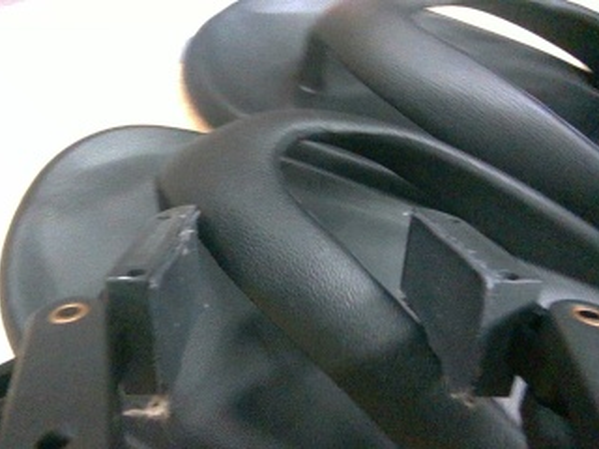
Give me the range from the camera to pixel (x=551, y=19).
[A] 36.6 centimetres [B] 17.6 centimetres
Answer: B
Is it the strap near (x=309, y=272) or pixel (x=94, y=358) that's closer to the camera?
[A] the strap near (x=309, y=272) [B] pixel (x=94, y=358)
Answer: B
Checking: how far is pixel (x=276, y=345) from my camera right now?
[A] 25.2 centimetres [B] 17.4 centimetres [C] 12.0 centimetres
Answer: C
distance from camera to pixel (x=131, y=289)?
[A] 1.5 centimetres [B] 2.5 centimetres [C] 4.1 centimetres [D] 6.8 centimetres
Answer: D
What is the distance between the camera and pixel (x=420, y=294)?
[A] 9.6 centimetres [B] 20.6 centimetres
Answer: A
